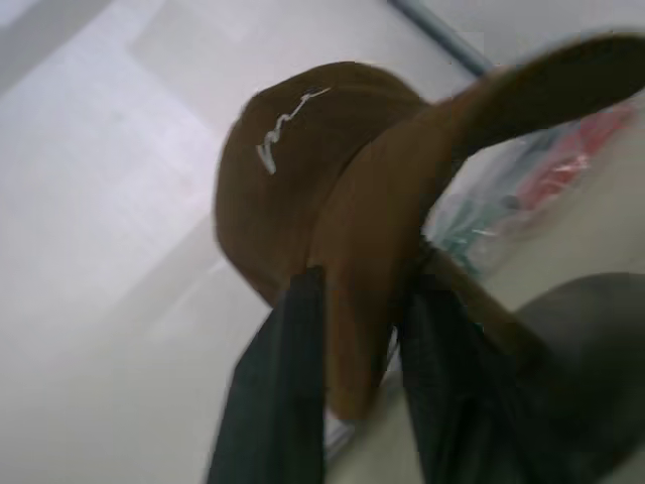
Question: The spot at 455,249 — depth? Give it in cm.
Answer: That's 51.9 centimetres.

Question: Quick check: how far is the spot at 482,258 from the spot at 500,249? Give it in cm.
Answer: Close to 2.4 centimetres.

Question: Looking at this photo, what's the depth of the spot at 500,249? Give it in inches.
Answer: It's 19.4 inches away.

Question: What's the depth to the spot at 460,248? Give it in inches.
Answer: Looks like 20.3 inches.

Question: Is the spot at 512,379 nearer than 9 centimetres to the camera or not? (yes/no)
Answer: yes

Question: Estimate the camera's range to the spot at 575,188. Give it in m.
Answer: The spot at 575,188 sits about 0.466 metres away.

